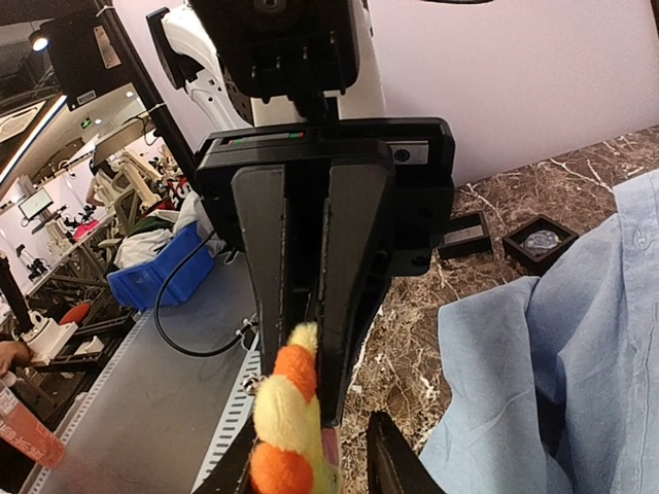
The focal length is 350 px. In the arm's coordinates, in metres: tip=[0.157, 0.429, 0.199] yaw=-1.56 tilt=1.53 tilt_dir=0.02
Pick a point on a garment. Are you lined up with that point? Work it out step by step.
Garment: pixel (566, 334)
Where the gripper would land, going straight down: (321, 426)
Error right in the image ~ 0.125 m
Error up in the image ~ 0.074 m
Image right, in the arm's axes = (cos(yaw), sin(yaw)) = (cos(-1.56), sin(-1.56)) = (0.011, -1.000)
Image up, in the arm's axes = (-sin(yaw), cos(yaw)) = (1.000, 0.011)
Move = error right * image right + error up * image up = 0.125 * (0.011, -1.000) + 0.074 * (1.000, 0.011) = (0.075, -0.124) m
Target = tip + move = (0.157, 0.429) + (0.075, -0.124) = (0.232, 0.305) m
Distance to move = sqrt(0.075**2 + (-0.124)**2) = 0.145 m
Lined up (within 0.02 m)? 0.145 >= 0.02, so no
